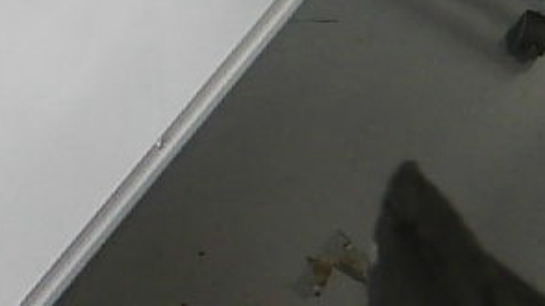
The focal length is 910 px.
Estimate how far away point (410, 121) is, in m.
1.244
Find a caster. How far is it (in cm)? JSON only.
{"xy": [527, 38], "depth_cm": 125.4}
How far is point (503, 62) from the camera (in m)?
1.278
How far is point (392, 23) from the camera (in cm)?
131.3
